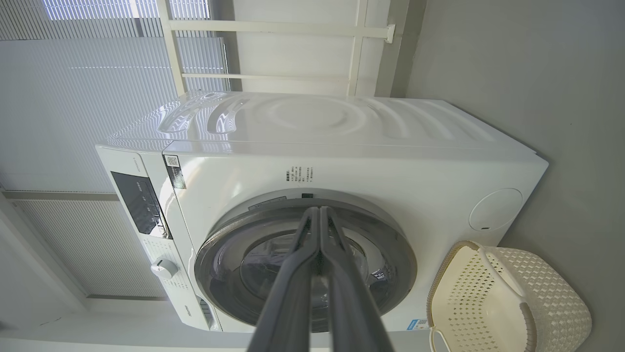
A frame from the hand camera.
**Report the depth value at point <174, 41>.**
Approx. 0.952 m

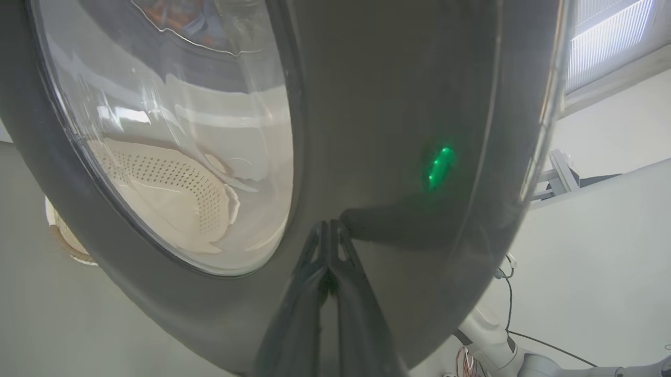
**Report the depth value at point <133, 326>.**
Approx. 0.451 m

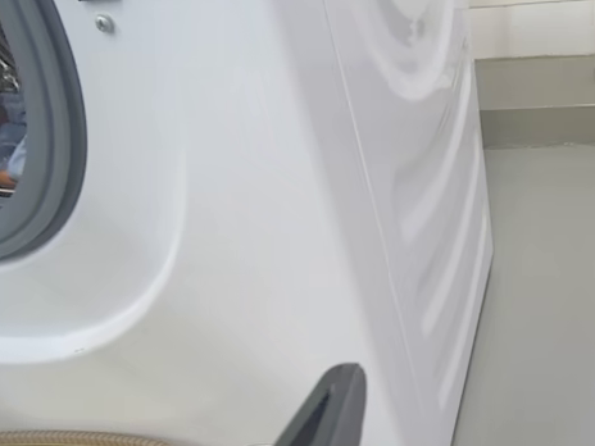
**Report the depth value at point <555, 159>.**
Approx. 0.945 m

